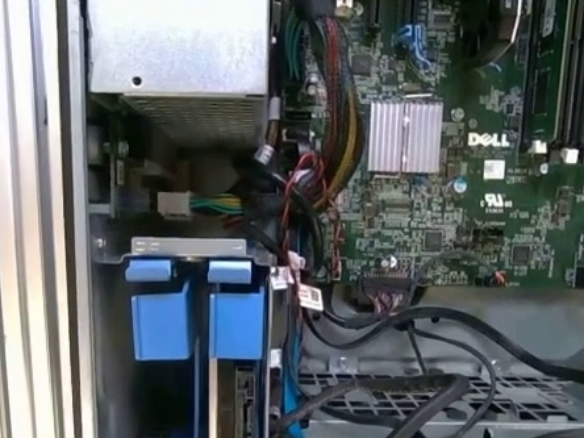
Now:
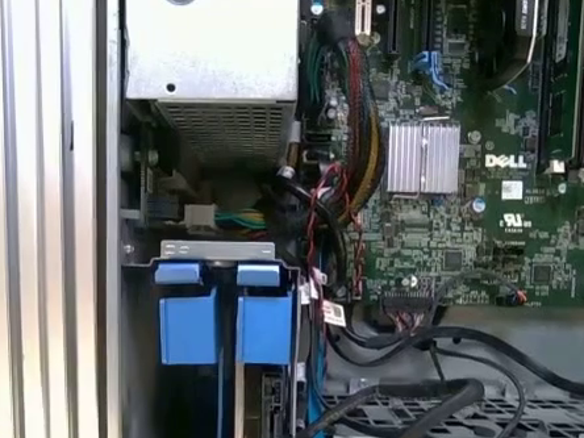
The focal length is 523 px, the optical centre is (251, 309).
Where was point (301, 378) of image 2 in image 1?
[277, 364]
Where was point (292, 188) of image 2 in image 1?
[268, 174]
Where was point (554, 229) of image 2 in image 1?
[534, 209]
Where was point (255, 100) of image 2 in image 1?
[224, 94]
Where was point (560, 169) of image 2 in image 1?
[543, 149]
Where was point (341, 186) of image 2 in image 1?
[318, 171]
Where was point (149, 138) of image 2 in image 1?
[118, 128]
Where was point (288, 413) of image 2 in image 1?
[262, 401]
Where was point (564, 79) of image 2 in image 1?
[550, 56]
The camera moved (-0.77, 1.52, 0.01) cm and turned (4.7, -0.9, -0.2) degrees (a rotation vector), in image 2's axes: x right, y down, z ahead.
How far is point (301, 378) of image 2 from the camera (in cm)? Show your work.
In image 1: (277, 364)
Lens distortion: small
Corrected for the turn = (277, 364) rotated by (-4.7, 0.9, 0.2) degrees = (285, 408)
Parallax in y = 408 - 378 = 30 px
Pixels from centre = 408 - 309 = 99 px
Depth = (focal length * move down - pixels from centre * move ahead) / parallax = (523 * 1.52 - 99 * 0.01) / 30 = (794.96 - 0.99) / 30 = 793.97 / 30 = 26.5 cm
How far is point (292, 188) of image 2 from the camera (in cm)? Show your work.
In image 1: (268, 174)
Lens distortion: small
Corrected for the turn = (268, 174) rotated by (-4.7, 0.9, 0.2) degrees = (276, 219)
Parallax in y = 219 - 188 = 31 px
Pixels from centre = 219 - 309 = -90 px
Depth = (focal length * move down - pixels from centre * move ahead) / parallax = (523 * 1.52 - (-90) * 0.01) / 31 = (794.96 - (-0.9)) / 31 = 795.86 / 31 = 25.7 cm
